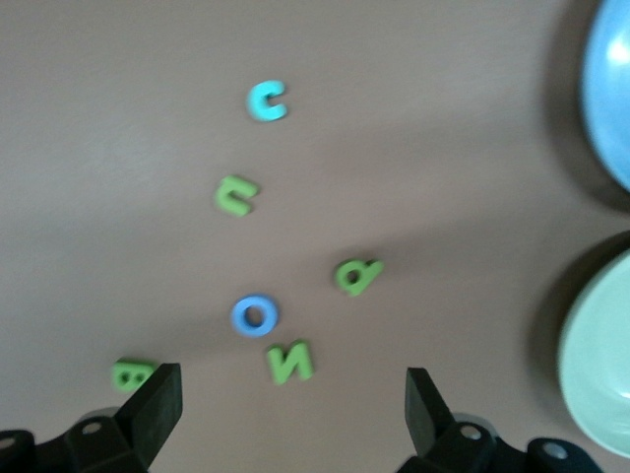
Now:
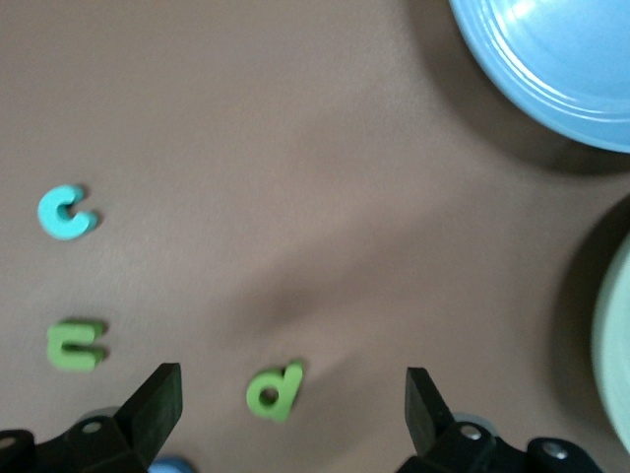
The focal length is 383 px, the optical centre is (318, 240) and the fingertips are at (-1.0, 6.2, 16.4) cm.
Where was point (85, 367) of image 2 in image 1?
[239, 213]
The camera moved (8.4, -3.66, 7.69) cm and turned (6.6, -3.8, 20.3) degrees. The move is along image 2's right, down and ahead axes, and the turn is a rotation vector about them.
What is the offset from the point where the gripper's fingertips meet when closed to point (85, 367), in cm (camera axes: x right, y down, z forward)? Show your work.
In image 1: (239, 213)
Lens distortion: small
Corrected for the turn = (239, 213) rotated by (-6.6, 3.8, -20.3) degrees = (268, 281)
Disparity in x = 268 - 85 = 183 px
Pixels from centre = 268 - 318 = -50 px
Depth = (focal length × move right - pixels from centre × move ahead) / disparity = (383 × 8.4 - (-50) × 7.69) / 183 = (3217.2 - (-384.5)) / 183 = 3601.7 / 183 = 19.7 cm
Right of the camera = (x - centre x) × depth / focal length = (85 - 318) × 19.7 / 383 = -12.0 cm
Down from the camera = (y - centre y) × depth / focal length = (367 - 240) × 19.7 / 383 = 6.5 cm
Offset = (right, down, depth) - fingertips = (-12.0, 6.5, 19.7) - (-1.0, 6.2, 16.4) = (-11.0, 0.3, 3.3) cm
Would closing now pinch that exact spot? no
